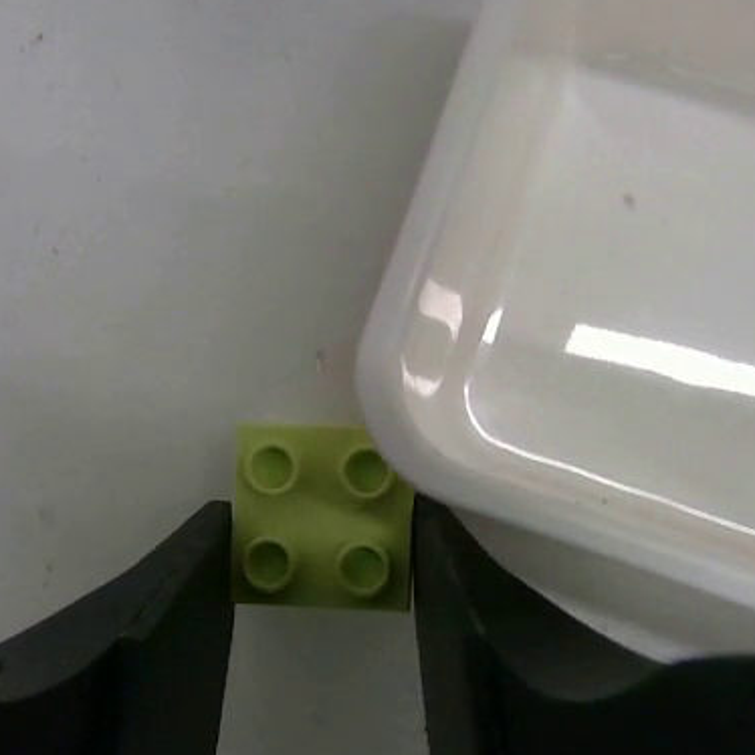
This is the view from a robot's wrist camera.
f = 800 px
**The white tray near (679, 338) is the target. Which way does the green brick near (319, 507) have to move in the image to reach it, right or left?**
right

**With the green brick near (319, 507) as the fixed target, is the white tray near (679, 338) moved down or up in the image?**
down

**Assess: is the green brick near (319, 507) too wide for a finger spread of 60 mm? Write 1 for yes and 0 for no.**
0

